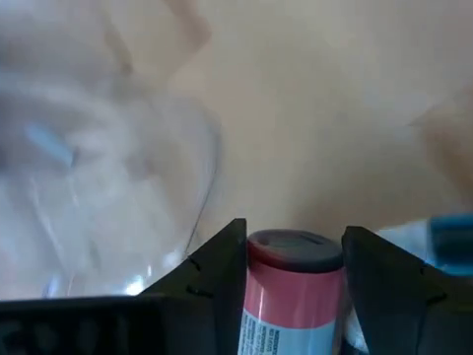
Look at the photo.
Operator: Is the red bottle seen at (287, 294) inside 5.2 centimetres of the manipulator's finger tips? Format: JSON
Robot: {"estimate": true}
